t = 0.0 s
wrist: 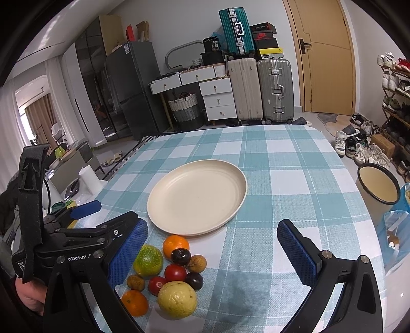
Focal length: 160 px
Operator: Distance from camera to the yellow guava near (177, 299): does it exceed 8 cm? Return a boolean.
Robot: true
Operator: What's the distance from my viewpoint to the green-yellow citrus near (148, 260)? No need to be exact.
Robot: 18 cm
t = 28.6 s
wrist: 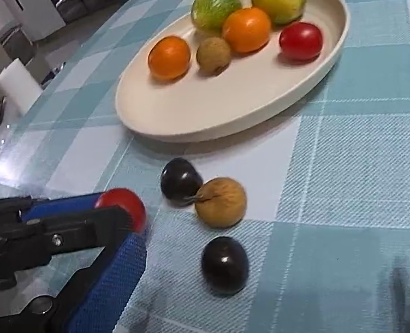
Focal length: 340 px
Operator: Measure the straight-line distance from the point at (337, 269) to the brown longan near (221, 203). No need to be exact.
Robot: 6 cm
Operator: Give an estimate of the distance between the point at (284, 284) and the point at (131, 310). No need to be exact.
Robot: 9 cm
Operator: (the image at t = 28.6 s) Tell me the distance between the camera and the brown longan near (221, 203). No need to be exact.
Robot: 17 cm
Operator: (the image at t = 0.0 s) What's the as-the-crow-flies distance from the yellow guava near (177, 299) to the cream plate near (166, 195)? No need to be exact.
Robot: 24 cm
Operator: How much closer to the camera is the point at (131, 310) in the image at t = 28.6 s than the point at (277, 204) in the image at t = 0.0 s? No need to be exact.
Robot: 9 cm
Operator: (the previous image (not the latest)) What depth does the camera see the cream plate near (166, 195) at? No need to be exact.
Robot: 34 cm
